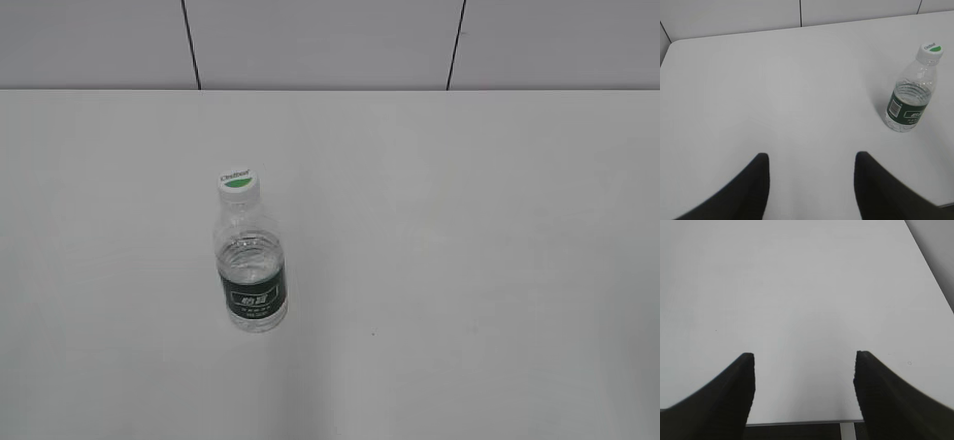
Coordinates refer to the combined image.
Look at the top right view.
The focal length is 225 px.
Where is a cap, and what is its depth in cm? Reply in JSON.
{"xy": [930, 50], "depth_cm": 33.7}
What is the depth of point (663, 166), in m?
0.41
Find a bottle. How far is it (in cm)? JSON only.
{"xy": [910, 96], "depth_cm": 36.6}
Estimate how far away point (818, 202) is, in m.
0.35
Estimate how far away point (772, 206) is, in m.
0.35
